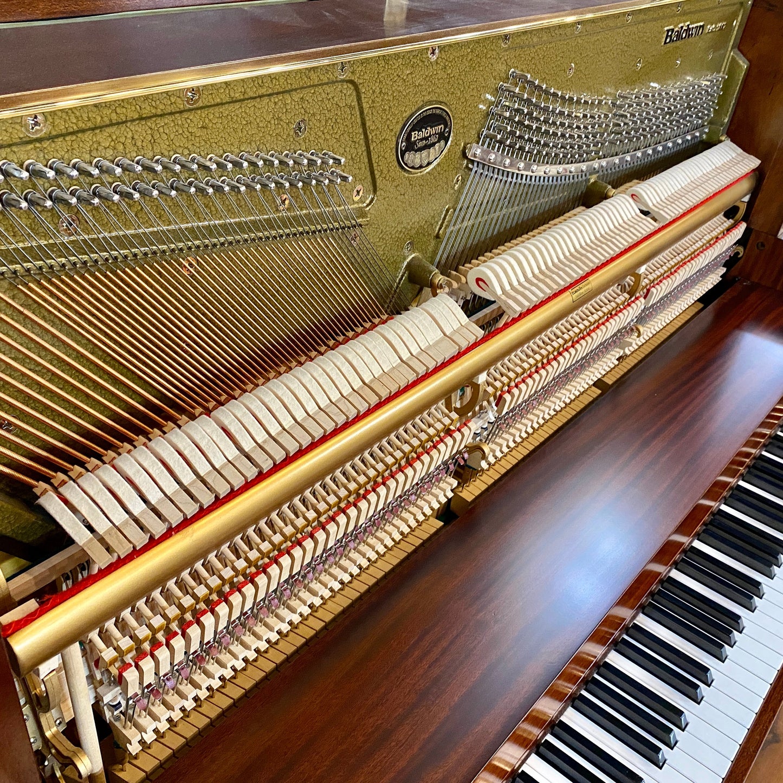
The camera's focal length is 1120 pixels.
Q1. What depth does the camera see the black piano key at x=644, y=695 at?
A1. Its depth is about 35.5 inches.

Q2. Does pixel x=506, y=447 lie farther from the camera than pixel x=400, y=654?
A2. yes

Q3. What's the distance to pixel x=479, y=535 from the camera position?
A3. It's roughly 36.5 inches from the lens.

Q4. What is the distance between the camera and pixel x=492, y=113?
A4. Pixel x=492, y=113 sits about 35.0 inches away.

